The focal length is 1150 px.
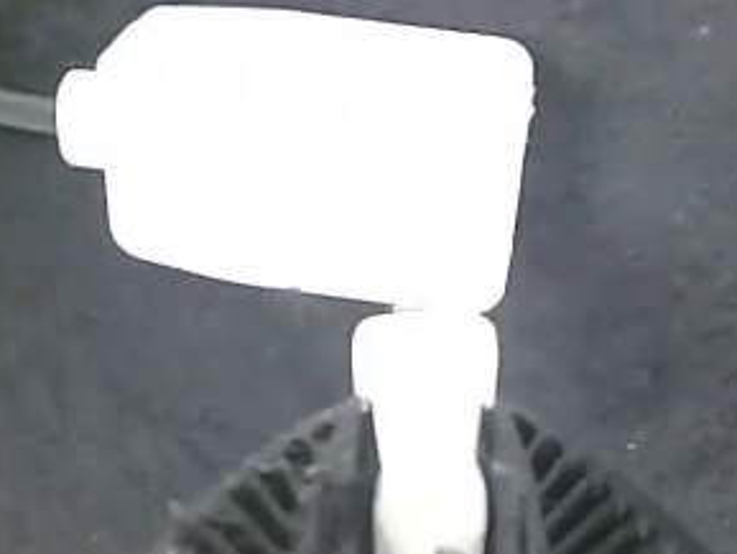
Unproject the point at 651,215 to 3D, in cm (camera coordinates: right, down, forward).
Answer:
(3.7, -0.8, 15.0)

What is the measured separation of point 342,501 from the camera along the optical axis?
4.64 inches

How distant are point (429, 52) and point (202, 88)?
0.026m

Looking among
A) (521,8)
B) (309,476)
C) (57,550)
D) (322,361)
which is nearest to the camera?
(309,476)

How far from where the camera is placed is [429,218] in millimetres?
132

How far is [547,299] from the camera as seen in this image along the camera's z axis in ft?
0.522

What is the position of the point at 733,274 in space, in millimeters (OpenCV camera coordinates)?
(49, 0, 152)

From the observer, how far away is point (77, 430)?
0.605 ft

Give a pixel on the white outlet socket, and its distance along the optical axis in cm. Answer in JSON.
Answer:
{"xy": [304, 154], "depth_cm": 13.3}

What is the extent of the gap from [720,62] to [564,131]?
0.021 metres

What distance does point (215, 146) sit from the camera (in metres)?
0.137

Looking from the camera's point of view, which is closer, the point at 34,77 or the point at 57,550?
the point at 34,77

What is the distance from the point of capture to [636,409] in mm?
166

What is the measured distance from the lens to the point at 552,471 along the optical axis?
118 mm

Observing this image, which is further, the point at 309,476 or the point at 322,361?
the point at 322,361

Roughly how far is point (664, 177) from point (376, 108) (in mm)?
41

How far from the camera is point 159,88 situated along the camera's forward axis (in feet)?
0.451

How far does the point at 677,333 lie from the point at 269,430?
0.208 ft
